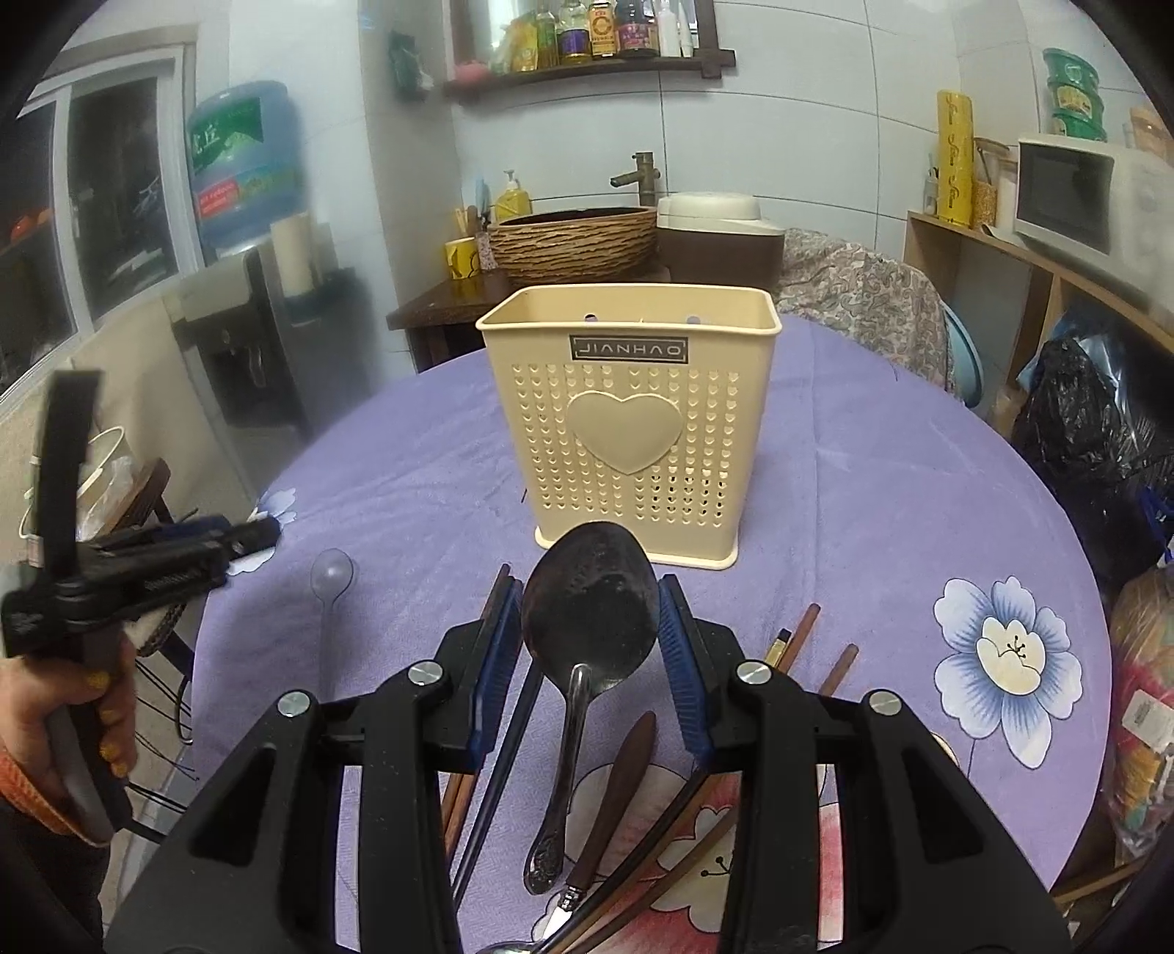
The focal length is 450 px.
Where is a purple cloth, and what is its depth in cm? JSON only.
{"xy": [844, 514], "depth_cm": 28.7}
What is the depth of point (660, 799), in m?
0.162
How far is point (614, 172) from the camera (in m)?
1.002
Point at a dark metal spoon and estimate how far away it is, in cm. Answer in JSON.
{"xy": [588, 639], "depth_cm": 10.5}
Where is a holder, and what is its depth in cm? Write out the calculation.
Position in the image: (632, 426)
Edge pixels: (502, 401), (758, 432)
Apparent span = √((758 − 502)² + (432 − 401)²) = 258 px
Physical span ≈ 12.9 cm
Depth = focal length × physical span / apparent span = 450 × 12.9 / 258 = 22.5 cm
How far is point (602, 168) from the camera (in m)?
1.002
